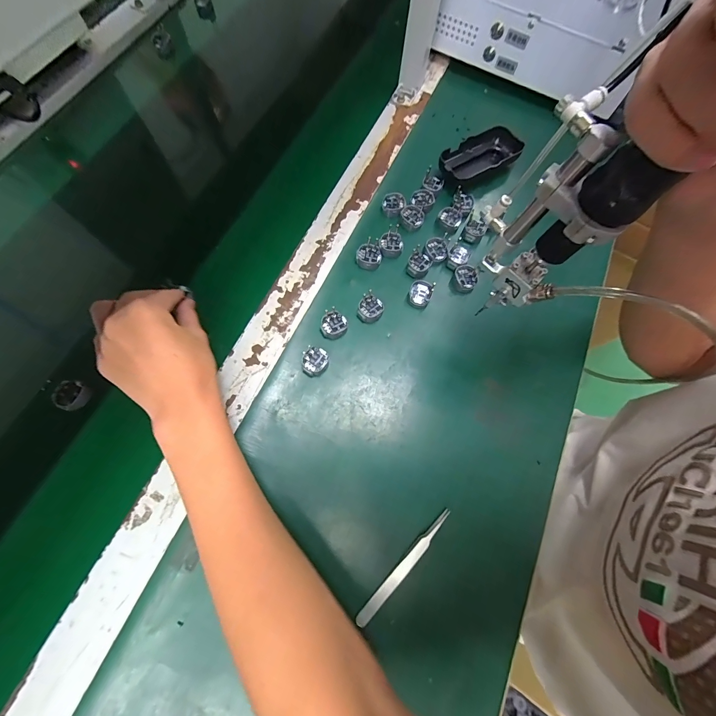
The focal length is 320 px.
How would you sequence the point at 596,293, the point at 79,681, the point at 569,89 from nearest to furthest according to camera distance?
the point at 596,293, the point at 79,681, the point at 569,89

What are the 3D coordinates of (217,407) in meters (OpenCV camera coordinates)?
(-0.116, 0.041, 0.265)

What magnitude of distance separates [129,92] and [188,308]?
0.578 meters

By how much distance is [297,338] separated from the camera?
33.4cm

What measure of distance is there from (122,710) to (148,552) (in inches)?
4.04

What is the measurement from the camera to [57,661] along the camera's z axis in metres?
0.247

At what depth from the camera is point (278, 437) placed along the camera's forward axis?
0.305 metres

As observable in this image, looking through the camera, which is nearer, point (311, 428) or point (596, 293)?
point (596, 293)

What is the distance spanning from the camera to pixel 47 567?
1.020 feet

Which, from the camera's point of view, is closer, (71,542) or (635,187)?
(635,187)

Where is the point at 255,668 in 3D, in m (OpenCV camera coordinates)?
(-0.056, 0.169, 0.174)

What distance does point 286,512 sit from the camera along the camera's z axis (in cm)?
28.2

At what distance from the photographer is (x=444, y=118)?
1.515 feet

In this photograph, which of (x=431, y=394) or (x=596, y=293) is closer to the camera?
(x=596, y=293)

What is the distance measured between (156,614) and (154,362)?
0.202 metres

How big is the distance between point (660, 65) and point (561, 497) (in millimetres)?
439

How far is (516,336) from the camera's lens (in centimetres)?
34.3

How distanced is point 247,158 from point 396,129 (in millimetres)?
506

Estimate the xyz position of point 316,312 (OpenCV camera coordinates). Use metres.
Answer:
(-0.045, -0.049, 0.346)

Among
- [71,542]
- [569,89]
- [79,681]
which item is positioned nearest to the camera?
[79,681]

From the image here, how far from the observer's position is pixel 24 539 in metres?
0.312

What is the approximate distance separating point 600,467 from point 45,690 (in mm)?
541

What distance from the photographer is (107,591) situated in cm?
26.2
